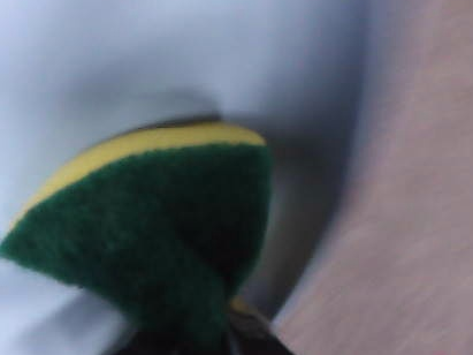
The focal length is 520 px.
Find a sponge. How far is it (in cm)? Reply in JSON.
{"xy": [151, 220], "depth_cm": 13.8}
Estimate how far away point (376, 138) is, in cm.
30.8
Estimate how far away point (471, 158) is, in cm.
33.0
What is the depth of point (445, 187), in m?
0.322
